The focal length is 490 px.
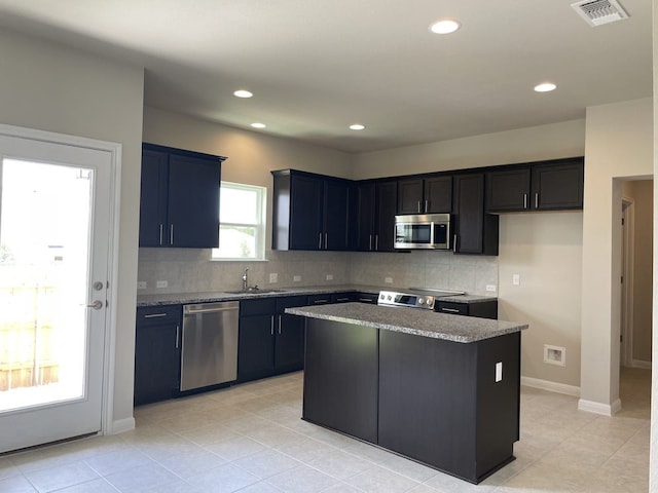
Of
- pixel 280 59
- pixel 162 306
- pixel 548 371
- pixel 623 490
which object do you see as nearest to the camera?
pixel 623 490

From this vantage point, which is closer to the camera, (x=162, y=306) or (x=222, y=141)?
(x=162, y=306)

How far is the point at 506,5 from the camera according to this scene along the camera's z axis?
9.19 ft

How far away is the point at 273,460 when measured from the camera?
130 inches

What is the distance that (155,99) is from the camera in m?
4.73

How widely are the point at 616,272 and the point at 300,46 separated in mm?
3527

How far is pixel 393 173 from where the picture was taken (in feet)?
22.2

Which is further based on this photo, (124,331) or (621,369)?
(621,369)

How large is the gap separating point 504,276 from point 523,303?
14.5 inches

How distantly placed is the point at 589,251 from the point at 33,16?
15.7ft

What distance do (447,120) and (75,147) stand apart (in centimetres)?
360

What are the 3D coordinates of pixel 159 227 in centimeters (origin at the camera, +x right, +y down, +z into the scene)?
(-162, -18, 469)

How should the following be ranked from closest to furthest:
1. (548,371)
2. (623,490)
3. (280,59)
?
(623,490), (280,59), (548,371)

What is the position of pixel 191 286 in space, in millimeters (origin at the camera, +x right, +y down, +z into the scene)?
(-1494, 431, 5336)

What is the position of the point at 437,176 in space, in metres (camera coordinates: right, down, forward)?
(1.30, -0.85, 5.89)

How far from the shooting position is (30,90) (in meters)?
3.33

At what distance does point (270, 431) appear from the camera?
3.82m

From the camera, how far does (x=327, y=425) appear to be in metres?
3.84

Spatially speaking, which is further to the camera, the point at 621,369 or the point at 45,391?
the point at 621,369

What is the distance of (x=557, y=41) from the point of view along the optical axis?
3.25m

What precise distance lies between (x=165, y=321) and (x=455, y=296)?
3.14 meters

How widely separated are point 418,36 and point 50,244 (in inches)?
114

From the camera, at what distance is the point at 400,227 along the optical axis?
616 centimetres
